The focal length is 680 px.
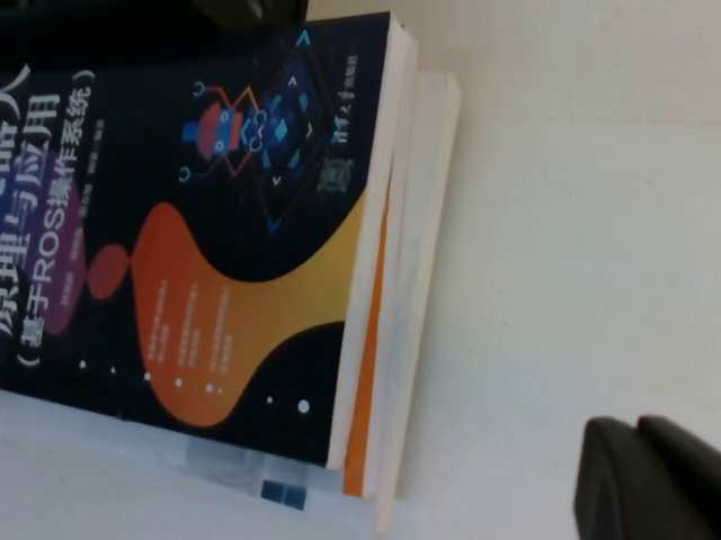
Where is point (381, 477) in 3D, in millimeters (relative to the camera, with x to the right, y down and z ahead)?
(9, 75, 265)

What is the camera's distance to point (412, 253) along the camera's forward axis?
11.04 inches

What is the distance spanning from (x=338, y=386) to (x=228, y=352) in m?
0.049

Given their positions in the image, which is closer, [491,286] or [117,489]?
[491,286]

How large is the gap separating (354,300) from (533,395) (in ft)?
0.269

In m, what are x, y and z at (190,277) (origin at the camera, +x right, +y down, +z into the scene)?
(-0.071, -0.003, 0.288)

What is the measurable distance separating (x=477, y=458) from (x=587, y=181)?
0.122 meters

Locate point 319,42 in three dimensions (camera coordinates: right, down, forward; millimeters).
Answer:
(-16, -100, 283)

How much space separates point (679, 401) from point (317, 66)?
0.624 feet

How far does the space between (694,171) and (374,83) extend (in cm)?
12.8

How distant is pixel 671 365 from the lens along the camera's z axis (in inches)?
10.03

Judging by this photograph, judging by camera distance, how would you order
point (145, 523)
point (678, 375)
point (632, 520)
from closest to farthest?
point (632, 520) → point (678, 375) → point (145, 523)

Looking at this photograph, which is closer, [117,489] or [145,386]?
[145,386]

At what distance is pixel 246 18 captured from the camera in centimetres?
31.9

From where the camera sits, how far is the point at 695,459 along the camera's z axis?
98 mm

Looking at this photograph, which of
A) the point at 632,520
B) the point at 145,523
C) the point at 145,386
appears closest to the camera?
the point at 632,520

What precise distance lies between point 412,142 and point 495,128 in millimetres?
43

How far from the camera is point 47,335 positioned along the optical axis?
317 mm

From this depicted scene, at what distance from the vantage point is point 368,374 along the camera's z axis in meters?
0.259

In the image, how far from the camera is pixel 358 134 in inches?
10.47

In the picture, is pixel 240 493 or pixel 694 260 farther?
pixel 240 493

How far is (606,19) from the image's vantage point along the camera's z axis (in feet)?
0.961

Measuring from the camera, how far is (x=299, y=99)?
281 millimetres
